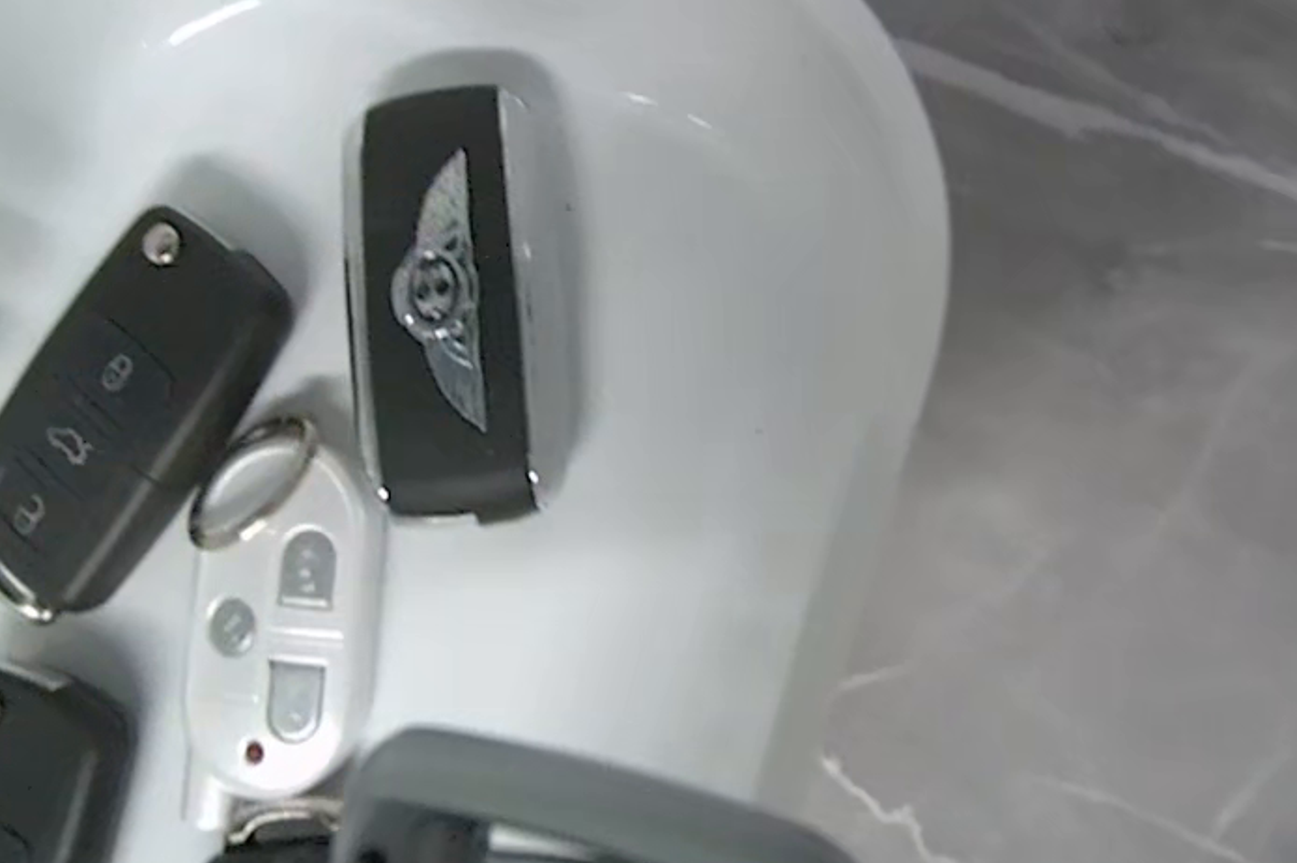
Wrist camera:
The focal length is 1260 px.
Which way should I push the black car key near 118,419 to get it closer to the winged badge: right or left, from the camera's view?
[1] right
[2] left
1
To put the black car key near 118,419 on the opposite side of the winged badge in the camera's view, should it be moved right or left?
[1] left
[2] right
2
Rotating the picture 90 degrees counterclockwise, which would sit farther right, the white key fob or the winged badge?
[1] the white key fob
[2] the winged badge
1
